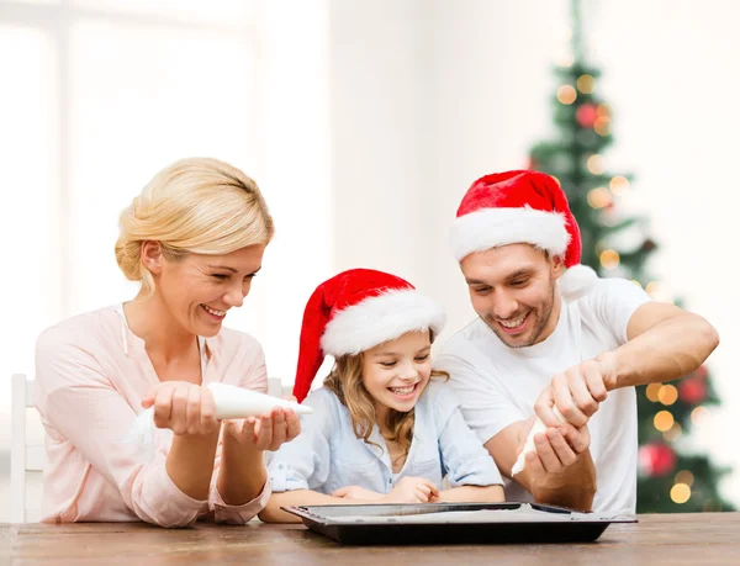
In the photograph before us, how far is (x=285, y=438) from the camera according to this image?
1374 millimetres

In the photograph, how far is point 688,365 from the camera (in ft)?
5.77

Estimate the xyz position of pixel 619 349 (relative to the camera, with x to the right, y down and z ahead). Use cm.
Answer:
(43, 12, 166)

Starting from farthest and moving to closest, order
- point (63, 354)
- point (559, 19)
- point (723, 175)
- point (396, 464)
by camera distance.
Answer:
1. point (559, 19)
2. point (723, 175)
3. point (396, 464)
4. point (63, 354)

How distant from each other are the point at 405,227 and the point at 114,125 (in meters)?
1.41

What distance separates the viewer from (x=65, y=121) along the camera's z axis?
384cm

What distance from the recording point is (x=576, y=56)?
353 cm

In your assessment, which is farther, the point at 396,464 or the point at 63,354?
the point at 396,464

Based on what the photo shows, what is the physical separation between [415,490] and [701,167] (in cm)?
226

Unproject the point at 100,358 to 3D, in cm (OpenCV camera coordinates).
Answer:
(-46, 13, 162)

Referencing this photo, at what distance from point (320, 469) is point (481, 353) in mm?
446

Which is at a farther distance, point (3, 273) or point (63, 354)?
point (3, 273)

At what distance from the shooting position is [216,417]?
1.27m

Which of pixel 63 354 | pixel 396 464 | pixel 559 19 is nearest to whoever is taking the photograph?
pixel 63 354

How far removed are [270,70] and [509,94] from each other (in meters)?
1.07

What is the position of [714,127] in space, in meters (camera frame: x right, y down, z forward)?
(1.22, -0.55, 3.39)

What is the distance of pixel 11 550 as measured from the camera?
1154mm

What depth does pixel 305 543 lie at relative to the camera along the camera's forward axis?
1210mm

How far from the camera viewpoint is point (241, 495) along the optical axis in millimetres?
1509

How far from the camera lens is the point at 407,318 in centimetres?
193

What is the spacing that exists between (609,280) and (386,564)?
1196mm

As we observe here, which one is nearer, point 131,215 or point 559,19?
point 131,215

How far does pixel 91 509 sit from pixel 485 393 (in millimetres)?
791
